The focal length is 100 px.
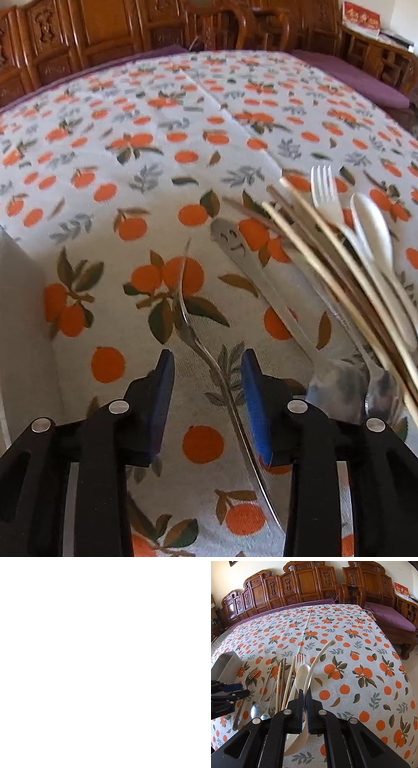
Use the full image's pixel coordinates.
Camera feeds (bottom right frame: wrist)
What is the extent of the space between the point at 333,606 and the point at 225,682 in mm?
614

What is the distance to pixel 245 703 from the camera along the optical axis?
0.598 ft

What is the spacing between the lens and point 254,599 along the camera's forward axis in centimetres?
102.7

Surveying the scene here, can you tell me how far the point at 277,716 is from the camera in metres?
0.07

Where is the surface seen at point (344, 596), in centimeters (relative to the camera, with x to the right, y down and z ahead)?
(21.5, -46.6, 54.2)

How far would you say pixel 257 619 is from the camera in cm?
60.4

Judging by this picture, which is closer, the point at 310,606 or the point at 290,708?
the point at 290,708

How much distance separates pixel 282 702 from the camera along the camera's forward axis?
18.0 centimetres

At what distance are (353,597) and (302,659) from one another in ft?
2.71

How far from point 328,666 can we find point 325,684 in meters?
0.04

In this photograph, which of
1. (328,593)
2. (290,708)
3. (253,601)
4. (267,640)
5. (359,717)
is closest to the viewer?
(290,708)

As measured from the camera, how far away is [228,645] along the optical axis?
1.401ft

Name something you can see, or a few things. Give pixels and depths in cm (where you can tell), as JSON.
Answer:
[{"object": "orange-print cloth", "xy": [353, 650], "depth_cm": 25.1}, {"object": "fork", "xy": [250, 678], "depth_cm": 23.0}, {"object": "large white ladle", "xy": [313, 666]}, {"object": "purple-cushioned bench", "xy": [392, 619]}]

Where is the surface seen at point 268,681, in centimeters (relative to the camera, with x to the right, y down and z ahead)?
(-11.0, 4.0, 21.9)

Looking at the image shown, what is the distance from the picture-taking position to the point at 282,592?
98.7 centimetres

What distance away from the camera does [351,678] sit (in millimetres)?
197

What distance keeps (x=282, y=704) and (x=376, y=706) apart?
0.608 ft

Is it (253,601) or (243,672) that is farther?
(253,601)
